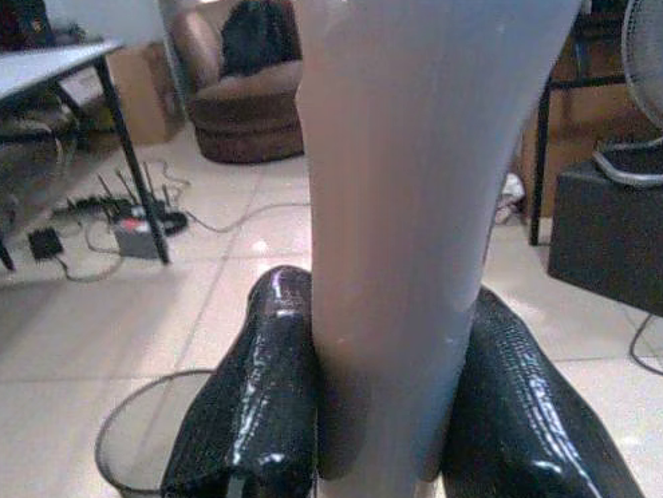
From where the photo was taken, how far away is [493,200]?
60mm

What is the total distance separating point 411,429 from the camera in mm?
73

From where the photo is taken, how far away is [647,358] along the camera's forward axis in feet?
3.67

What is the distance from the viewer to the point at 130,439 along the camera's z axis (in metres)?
0.84

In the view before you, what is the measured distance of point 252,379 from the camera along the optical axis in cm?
6.1

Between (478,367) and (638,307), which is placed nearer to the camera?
(478,367)

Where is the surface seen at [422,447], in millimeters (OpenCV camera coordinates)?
(13, 28, 77)

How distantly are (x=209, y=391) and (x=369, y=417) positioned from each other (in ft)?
0.07

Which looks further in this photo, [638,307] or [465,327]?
[638,307]

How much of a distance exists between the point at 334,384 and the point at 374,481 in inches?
0.67

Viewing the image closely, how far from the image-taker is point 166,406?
2.882 feet

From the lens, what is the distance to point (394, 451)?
0.07 metres

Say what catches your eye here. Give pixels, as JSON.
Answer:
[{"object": "handle", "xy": [411, 196]}]

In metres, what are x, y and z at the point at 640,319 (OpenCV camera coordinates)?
(0.693, 0.158, 1.224)

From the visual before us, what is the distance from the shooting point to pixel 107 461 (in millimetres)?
773

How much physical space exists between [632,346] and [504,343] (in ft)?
4.12
